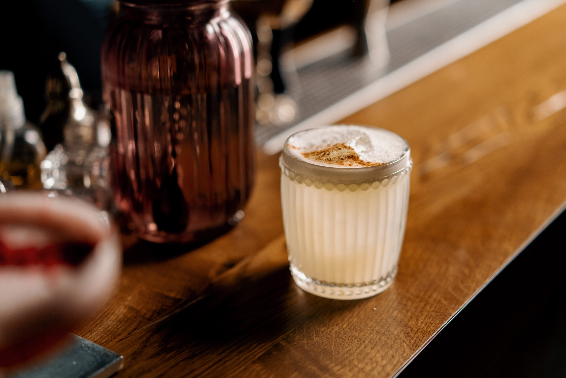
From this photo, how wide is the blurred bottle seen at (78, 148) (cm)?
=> About 5.5 cm, judging by the image.
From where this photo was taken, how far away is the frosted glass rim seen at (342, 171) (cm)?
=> I'd say 52.0 cm.
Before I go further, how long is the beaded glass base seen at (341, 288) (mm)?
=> around 62 mm
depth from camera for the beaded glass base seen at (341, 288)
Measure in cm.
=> Approximately 56.1 cm.
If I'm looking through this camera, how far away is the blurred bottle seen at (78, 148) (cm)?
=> The camera is 70.1 cm from the blurred bottle seen at (78, 148).
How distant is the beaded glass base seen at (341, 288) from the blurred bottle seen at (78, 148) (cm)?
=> They're about 27.0 cm apart.
